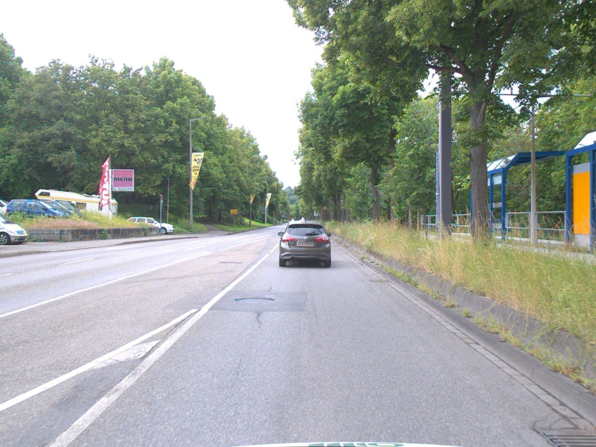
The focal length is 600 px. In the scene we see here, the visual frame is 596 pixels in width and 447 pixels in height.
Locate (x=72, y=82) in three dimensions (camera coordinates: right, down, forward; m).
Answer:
(-23.07, -13.75, 62.50)

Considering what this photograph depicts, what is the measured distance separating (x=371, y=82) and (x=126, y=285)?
947 centimetres

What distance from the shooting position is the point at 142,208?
6539 cm

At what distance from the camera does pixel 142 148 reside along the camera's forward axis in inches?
2414

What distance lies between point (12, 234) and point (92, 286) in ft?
64.2

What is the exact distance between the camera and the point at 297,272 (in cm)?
1819

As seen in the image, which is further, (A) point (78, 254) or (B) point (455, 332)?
(A) point (78, 254)

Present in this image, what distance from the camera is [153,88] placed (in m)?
62.9

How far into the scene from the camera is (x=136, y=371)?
6169mm

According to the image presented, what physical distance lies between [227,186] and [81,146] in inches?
993

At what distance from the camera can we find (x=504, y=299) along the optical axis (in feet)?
28.2

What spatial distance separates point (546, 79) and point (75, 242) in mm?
29213

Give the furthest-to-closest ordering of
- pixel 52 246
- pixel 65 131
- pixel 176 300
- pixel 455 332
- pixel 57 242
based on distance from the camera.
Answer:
pixel 65 131 → pixel 57 242 → pixel 52 246 → pixel 176 300 → pixel 455 332

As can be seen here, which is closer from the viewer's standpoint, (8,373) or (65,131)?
(8,373)

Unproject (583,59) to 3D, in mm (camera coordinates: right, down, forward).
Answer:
(4677, -2567, 9646)

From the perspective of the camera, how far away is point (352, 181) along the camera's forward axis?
49750 millimetres

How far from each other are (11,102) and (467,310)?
65670 mm

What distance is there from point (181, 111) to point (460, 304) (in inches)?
2211

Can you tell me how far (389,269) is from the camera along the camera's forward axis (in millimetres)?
17321

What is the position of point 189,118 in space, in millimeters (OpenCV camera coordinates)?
(-11473, -10676, 64453)

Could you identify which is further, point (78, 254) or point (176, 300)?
point (78, 254)

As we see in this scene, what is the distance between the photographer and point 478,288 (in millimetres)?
9861

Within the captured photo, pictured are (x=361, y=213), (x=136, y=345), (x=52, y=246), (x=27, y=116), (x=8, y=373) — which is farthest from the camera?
(x=27, y=116)
